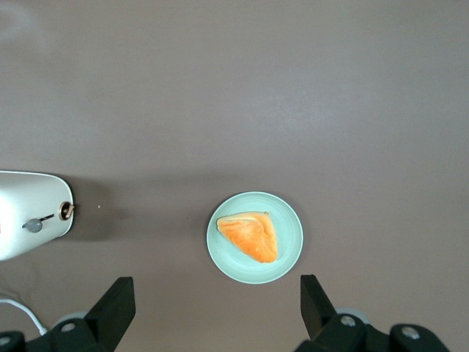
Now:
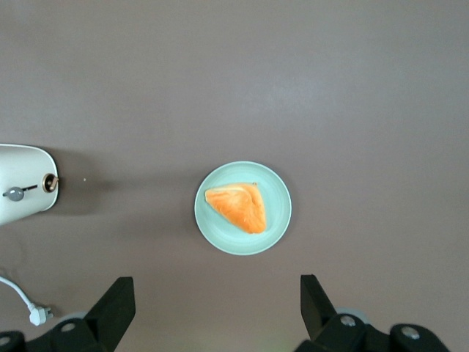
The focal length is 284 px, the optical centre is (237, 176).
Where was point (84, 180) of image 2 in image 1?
[99, 207]
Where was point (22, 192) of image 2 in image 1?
[40, 223]
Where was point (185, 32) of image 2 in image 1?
[199, 65]
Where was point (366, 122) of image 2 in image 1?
[378, 153]
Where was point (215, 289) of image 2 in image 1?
[225, 316]
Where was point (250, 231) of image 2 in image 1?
[262, 260]
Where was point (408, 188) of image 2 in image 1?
[420, 218]
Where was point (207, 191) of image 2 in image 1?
[219, 220]
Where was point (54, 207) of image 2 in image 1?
[69, 232]
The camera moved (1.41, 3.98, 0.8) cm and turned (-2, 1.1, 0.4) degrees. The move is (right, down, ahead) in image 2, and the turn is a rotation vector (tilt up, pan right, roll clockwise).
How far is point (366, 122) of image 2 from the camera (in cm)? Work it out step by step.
Same point in image 1: (378, 153)
Lens distortion: small
Corrected for the turn = (378, 153) rotated by (2, -1.1, -0.4) degrees = (372, 142)
Disparity in y = 142 - 122 = 20 px
Pixels from centre = 142 - 176 = -34 px
Depth = (focal length × move down - pixels from centre × move ahead) / disparity = (284 × 3.98 - (-34) × 0.8) / 20 = (1130.32 - (-27.2)) / 20 = 1157.52 / 20 = 57.9 cm
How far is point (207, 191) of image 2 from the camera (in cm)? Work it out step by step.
Same point in image 1: (219, 220)
Lens distortion: small
Corrected for the turn = (219, 220) rotated by (2, -1.1, -0.4) degrees = (214, 210)
Disparity in y = 210 - 191 = 19 px
Pixels from centre = 210 - 176 = 34 px
Depth = (focal length × move down - pixels from centre × move ahead) / disparity = (284 × 3.98 - 34 × 0.8) / 19 = (1130.32 - 27.2) / 19 = 1103.12 / 19 = 58.1 cm
